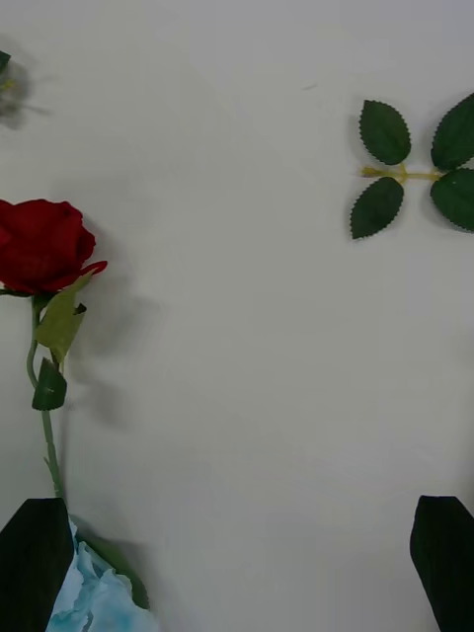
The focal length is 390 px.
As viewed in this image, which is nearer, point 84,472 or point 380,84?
point 380,84

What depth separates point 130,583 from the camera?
27.6 centimetres

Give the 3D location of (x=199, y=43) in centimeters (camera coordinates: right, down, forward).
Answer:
(-2.4, -20.2, 28.3)

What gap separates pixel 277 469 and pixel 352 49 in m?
0.30

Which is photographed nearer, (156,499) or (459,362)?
(459,362)

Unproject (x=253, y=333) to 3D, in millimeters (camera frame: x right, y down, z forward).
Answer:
(15, 12, 282)

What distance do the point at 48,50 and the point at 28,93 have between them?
0.04 m

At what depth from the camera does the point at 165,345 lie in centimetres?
29.4

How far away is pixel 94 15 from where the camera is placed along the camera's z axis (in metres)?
0.29

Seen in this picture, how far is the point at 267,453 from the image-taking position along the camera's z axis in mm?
283

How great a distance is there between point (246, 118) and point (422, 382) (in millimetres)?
224

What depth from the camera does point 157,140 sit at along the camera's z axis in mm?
290

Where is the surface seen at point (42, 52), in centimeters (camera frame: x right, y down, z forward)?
(-14.9, -20.9, 30.3)

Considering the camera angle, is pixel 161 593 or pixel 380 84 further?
pixel 161 593

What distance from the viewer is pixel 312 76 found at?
0.27 m

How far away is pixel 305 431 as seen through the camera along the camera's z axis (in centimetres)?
27.8

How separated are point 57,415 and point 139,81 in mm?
267

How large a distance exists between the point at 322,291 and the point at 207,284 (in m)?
0.08

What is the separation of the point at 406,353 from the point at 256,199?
0.493ft

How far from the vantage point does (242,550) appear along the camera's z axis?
288 millimetres

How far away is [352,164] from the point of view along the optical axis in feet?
0.88
